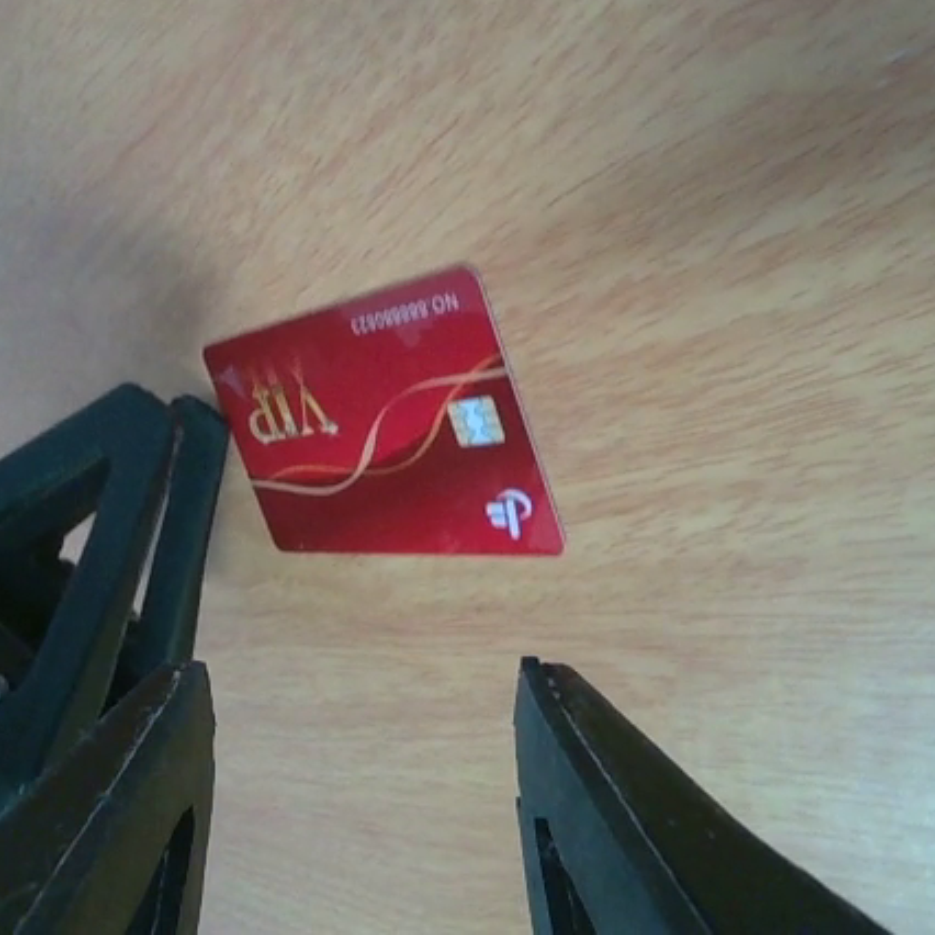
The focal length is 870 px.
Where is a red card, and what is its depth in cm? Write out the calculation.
Pixel: (376, 418)
Edges: (338, 305), (418, 552)
Span in the image = √((418 - 338)² + (552 - 305)²) = 260 px
Physical span ≈ 5.3 cm
Distance from the camera = focal length × physical span / span in the image = 870 × 5.3 / 260 = 17.7 cm
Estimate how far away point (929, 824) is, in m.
0.123
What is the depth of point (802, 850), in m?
0.140
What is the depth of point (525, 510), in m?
0.153
